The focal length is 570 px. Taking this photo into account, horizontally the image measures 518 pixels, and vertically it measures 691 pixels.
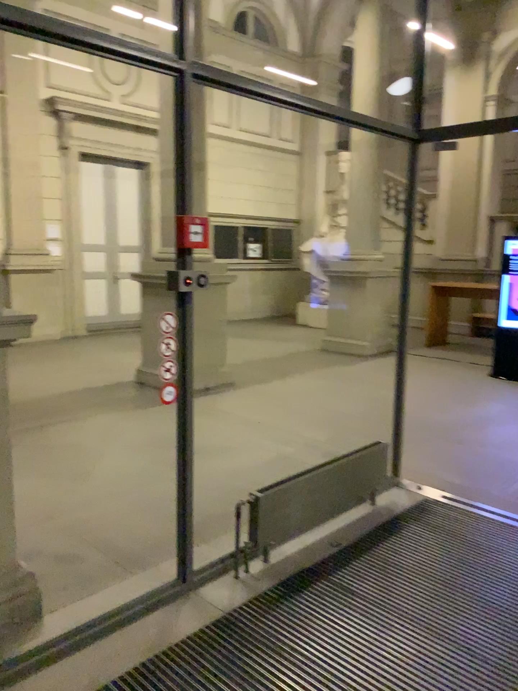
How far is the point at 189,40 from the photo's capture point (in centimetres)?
237

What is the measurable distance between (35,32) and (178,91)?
0.61 m

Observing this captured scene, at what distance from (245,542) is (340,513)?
83 cm

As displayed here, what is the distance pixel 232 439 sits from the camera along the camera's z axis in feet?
15.6

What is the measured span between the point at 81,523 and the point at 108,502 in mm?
329

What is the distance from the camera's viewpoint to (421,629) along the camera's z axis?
2439 mm

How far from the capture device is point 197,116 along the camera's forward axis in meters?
2.44

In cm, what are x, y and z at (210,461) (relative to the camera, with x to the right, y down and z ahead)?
(-36, 93, 431)

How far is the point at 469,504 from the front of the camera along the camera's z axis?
12.1 feet

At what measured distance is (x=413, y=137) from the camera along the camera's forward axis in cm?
362

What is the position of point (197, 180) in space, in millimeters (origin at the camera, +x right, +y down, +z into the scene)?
(-265, -683, 2492)

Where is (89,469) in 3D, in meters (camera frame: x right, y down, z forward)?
(-1.21, 0.95, 4.11)

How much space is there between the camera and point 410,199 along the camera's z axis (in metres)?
3.73

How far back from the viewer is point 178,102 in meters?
2.39

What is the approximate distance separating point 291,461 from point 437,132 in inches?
103

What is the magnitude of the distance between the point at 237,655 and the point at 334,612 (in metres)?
0.52

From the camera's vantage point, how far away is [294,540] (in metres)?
3.10

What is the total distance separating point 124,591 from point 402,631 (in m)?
1.24
